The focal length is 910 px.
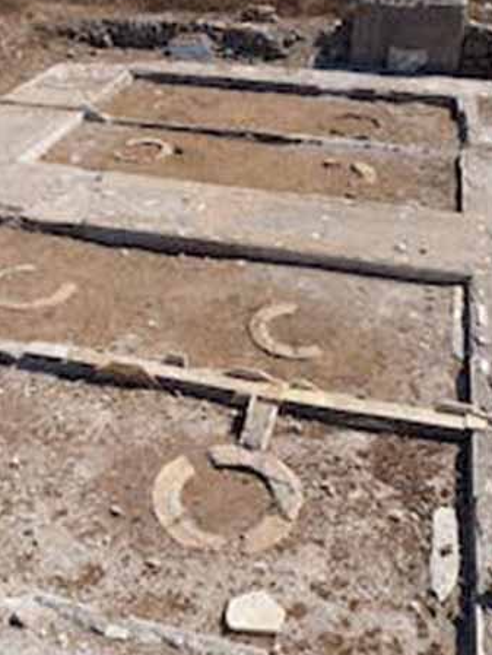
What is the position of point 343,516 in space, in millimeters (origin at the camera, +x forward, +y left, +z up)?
(4155, -439, -849)

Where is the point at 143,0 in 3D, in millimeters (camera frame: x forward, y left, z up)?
(11951, 1353, 4323)

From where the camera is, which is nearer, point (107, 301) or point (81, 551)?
point (81, 551)

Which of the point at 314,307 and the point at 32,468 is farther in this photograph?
the point at 314,307

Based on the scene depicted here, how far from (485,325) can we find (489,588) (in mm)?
2121

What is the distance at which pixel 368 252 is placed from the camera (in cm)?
627

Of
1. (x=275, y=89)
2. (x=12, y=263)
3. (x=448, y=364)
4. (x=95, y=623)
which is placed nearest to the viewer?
(x=95, y=623)

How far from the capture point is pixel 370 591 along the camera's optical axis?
12.5 feet

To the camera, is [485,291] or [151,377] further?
[485,291]

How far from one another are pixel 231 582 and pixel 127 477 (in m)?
0.80

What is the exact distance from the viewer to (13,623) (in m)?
3.51

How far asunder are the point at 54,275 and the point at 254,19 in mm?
6507

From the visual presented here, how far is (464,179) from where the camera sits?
24.4ft

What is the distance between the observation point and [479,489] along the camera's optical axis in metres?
4.22

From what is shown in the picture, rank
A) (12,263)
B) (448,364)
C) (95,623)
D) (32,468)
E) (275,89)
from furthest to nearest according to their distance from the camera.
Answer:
(275,89), (12,263), (448,364), (32,468), (95,623)

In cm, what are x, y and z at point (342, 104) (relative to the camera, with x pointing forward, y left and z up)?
(938, -99, 230)

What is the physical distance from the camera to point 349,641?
3594mm

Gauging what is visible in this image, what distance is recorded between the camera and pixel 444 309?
576 cm

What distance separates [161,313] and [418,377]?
162 cm

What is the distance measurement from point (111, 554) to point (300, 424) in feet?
4.06

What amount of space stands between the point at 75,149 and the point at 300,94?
2.77m

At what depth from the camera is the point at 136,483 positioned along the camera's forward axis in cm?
431

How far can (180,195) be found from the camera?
703 centimetres
